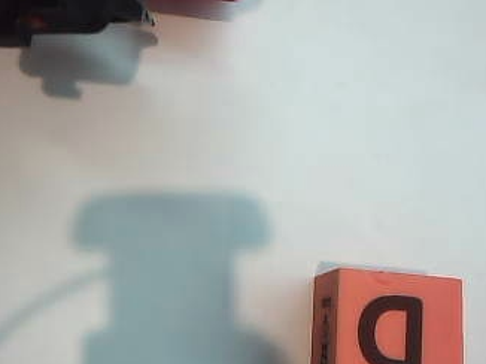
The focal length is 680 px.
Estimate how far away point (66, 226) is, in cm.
32.5
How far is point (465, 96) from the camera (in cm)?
34.3
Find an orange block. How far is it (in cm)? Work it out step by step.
Pixel: (386, 327)
Edges: (313, 331), (462, 343)
Size in pixels = √((462 − 313)² + (343 − 331)²) = 149 px
Physical size ≈ 6.1 cm
Depth = focal length × physical size / size in pixels = 680 × 6.1 / 149 = 27.8 cm
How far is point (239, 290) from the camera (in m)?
0.321
